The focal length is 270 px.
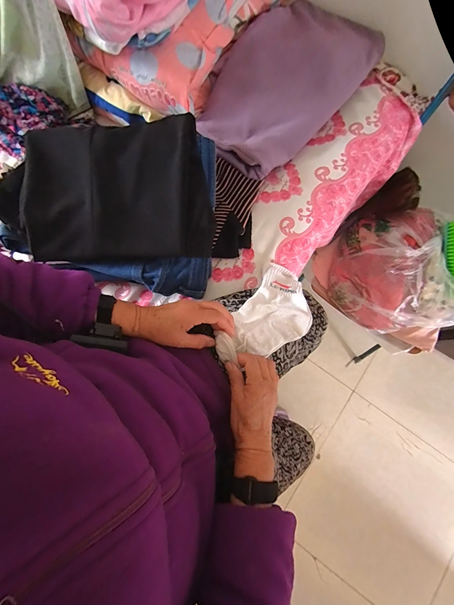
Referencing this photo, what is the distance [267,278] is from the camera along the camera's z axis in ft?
1.727

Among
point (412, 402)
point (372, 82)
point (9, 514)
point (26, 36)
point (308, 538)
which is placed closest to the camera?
point (9, 514)

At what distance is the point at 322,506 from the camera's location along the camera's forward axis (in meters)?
1.065

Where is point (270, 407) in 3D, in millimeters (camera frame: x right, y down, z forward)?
(59, 144, 372)

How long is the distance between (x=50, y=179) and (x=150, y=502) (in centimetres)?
50.4

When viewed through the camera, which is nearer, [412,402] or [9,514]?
[9,514]

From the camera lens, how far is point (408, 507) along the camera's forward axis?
1.074 metres

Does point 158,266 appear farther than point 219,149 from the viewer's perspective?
No

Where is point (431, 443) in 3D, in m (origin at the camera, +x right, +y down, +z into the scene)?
(0.835, 0.575, 1.127)

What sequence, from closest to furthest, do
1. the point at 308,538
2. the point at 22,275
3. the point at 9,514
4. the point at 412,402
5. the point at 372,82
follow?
the point at 9,514 < the point at 22,275 < the point at 372,82 < the point at 308,538 < the point at 412,402

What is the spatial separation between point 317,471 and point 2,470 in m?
1.205

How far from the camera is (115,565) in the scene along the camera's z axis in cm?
15.7

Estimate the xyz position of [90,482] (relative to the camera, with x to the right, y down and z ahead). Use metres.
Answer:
(-0.084, 0.110, 0.166)

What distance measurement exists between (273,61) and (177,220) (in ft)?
1.417

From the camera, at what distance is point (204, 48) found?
0.553m

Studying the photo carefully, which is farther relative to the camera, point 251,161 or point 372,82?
point 372,82

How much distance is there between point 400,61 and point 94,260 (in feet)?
3.855

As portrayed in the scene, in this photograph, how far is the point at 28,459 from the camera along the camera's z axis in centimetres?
15.1

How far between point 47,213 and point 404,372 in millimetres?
1365

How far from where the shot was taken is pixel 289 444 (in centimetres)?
58.0

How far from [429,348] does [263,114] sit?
738mm

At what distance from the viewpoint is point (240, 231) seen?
55.6 centimetres

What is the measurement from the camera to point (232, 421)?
370mm
